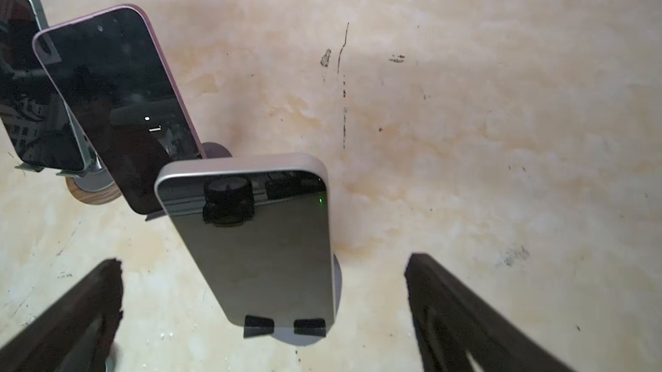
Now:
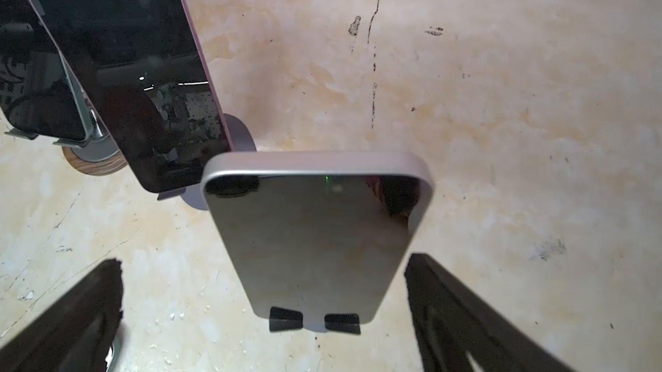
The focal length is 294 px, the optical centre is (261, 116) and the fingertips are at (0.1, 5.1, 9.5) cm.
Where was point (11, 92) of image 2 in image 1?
[25, 136]
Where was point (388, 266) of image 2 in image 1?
[341, 272]
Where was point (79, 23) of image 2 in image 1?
[76, 70]
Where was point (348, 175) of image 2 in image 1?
[268, 173]
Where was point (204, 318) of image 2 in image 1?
[192, 336]
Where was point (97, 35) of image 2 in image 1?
[90, 79]
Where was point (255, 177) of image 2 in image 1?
[200, 179]
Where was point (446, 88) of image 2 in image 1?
[409, 109]
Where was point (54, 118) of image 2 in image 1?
[63, 155]
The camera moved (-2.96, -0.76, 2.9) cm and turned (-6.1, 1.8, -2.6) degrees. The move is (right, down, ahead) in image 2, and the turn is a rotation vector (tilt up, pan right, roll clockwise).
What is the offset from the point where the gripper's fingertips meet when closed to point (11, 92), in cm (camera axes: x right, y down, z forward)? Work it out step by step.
Match in image 1: (25, 136)
Lens distortion: small
With the camera's turn undone = (25, 136) rotated by (6.1, -1.8, 2.6) degrees = (9, 94)
Shift in x = 9 - 11 = -2 px, too small to triangulate
Depth: about 22.2 cm
Right of the camera: about -19.0 cm
Down from the camera: about -1.6 cm
Offset = (right, down, depth) - fingertips = (-19.0, -1.6, 22.2) - (0.1, 5.1, 9.5) = (-19.1, -6.7, 12.7) cm
Would the fingertips close on that exact spot? no
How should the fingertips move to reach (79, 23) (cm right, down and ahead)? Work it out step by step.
Match in image 1: (76, 70)
Lens distortion: small
With the camera's turn undone = (76, 70) rotated by (6.1, -1.8, 2.6) degrees = (61, 27)
Shift in x = 61 - 79 = -18 px
Pixels from centre = 61 - 261 = -200 px
Depth = (focal length * move right - pixels from centre * move ahead) / shift = (294 * (-2.96) - (-200) * 2.9) / (-18) = (-870.24 - (-580)) / (-18) = -290.24 / (-18) = 16.1 cm
Right of the camera: about -10.0 cm
Down from the camera: about -4.7 cm
Offset = (right, down, depth) - fingertips = (-10.0, -4.7, 16.1) - (0.1, 5.1, 9.5) = (-10.1, -9.8, 6.6) cm
Would the fingertips close on that exact spot? no
